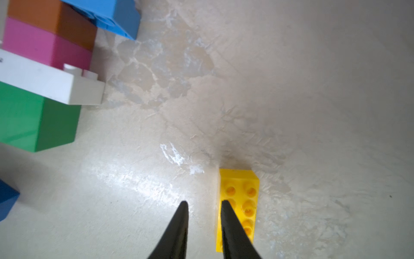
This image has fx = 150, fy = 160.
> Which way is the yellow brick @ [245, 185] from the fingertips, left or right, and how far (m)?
That's 0.032 m right.
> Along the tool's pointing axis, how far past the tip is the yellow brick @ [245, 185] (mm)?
Roughly 24 mm.
